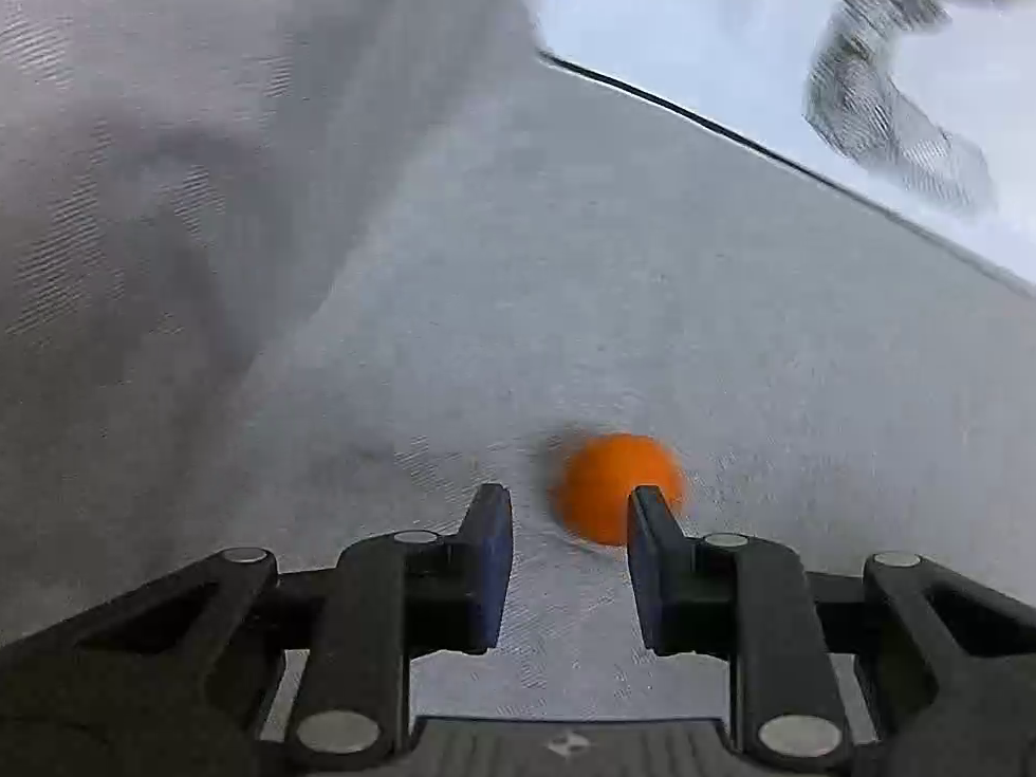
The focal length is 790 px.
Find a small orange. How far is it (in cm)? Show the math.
Location: (611, 463)
Opposite edges: (562, 518), (671, 453)
Size in the image = √((671 - 562)² + (518 - 453)²) = 127 px
Actual size ≈ 4.0 cm
Depth = focal length · actual size / size in the image = 790 · 4.0 / 127 = 24.9 cm
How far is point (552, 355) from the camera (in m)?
0.271
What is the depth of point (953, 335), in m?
0.335
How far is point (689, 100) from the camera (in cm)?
36.0
